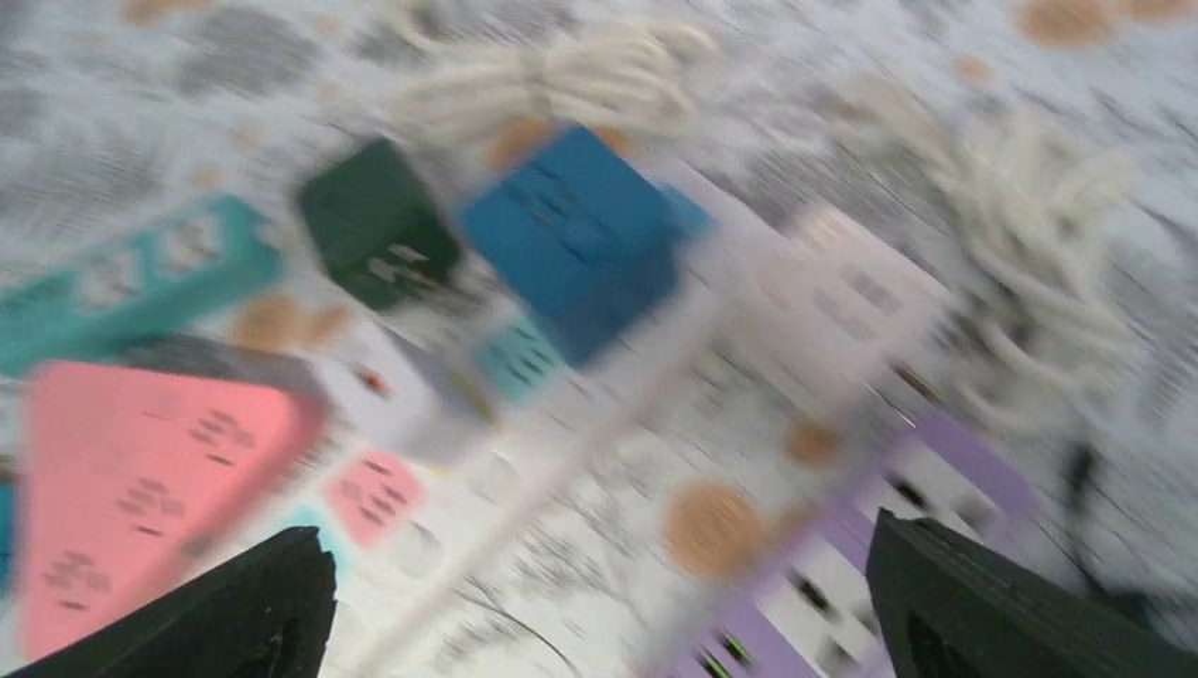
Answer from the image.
Q: To place the purple power strip at the green cube socket, which direction across the image would it travel, left or right?
A: left
Q: Is the green cube socket thinner than 10 centimeters in width? Write 1 for yes and 0 for no.
A: 1
Q: To reach the green cube socket, which vertical direction in the picture must the purple power strip travel?
A: up
